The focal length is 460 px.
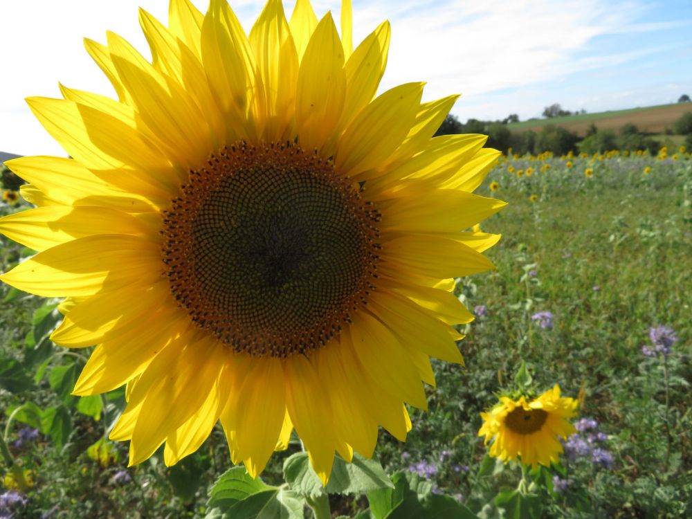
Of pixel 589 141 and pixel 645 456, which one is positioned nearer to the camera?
pixel 645 456

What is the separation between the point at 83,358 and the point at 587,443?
9.88ft

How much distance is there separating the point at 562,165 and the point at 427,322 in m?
22.5

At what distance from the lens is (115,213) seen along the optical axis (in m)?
1.20

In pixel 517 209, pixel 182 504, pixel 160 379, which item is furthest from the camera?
pixel 517 209

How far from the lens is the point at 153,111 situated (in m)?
1.13

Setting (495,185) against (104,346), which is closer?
(104,346)

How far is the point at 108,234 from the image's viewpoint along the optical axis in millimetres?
1204

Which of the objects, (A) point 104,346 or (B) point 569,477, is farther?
(B) point 569,477

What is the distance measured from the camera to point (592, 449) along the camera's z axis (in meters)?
2.94

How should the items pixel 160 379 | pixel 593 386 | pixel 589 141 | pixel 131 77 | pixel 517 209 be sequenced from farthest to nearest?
1. pixel 589 141
2. pixel 517 209
3. pixel 593 386
4. pixel 160 379
5. pixel 131 77

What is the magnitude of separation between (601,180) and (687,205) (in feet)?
25.4

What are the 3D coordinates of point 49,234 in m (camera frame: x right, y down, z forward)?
(-0.73, -0.06, 1.14)

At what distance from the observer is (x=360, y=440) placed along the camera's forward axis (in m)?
1.28

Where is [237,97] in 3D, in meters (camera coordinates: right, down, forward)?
(-0.28, -0.41, 1.19)

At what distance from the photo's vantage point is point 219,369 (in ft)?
4.58

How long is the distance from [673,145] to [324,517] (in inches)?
1400

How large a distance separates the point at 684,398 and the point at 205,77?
4.22m

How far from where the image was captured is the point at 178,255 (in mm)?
1330

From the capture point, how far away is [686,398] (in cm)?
365

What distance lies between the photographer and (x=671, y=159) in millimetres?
20438

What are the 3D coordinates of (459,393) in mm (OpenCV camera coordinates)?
(907, 1073, 3705)

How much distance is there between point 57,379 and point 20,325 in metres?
3.50
